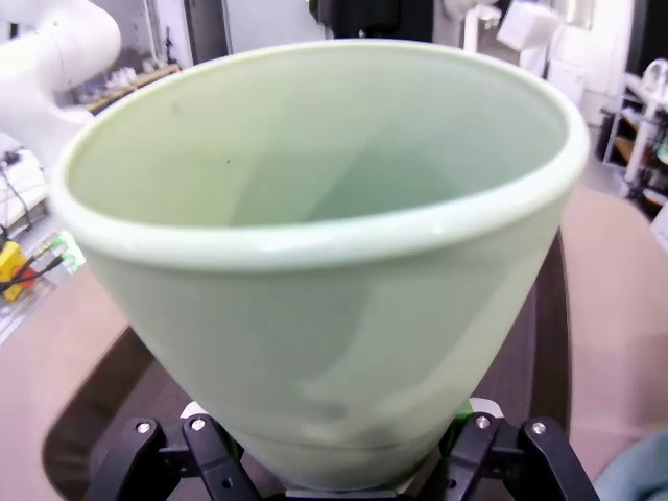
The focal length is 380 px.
> Compute the norm of the vector from point <181, 139> to point <120, 22>. I need it in millimetres. A rough figure will do.
about 3363 mm
> Point <288, 101> to point <640, 185>, how far? I need it in millimetres. A rough figure will do.
about 2659 mm
> Which is nearer in depth, point <288, 101> or point <164, 459>?
point <164, 459>
> which one is more distant point <544, 425> or point <120, 22>
point <120, 22>
